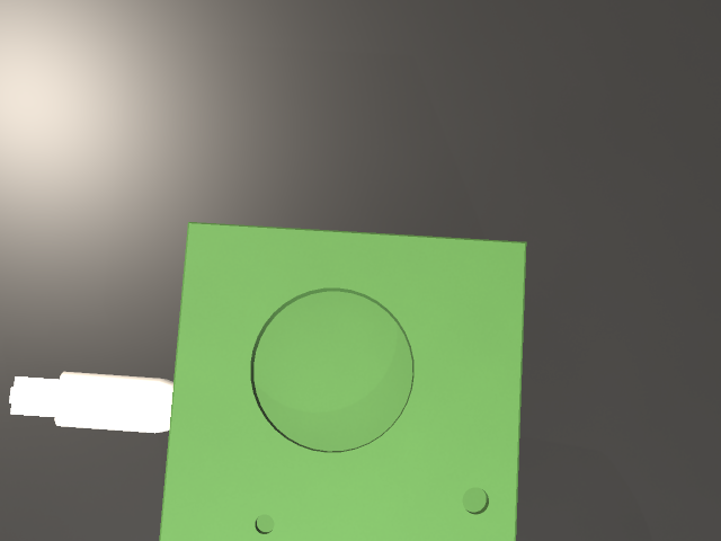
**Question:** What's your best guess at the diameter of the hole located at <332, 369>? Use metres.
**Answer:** about 0.044 metres

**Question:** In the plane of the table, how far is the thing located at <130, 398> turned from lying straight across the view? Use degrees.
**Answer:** about 4 degrees

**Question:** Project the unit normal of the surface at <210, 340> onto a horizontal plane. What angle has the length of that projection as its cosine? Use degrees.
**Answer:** about 90 degrees

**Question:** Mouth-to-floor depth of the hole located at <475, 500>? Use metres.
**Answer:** about 0.005 metres

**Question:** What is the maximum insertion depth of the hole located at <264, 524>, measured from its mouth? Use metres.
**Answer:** about 0.004 metres

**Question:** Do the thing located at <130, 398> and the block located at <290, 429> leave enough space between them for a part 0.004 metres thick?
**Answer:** yes

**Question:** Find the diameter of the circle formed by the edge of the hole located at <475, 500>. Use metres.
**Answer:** about 0.007 metres

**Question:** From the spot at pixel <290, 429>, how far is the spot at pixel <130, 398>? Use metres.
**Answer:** about 0.061 metres

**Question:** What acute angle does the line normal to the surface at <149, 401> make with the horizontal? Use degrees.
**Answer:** about 90 degrees

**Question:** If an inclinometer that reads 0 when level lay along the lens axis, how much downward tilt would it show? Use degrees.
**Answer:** about 82 degrees

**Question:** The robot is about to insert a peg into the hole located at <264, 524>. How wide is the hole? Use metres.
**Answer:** about 0.005 metres

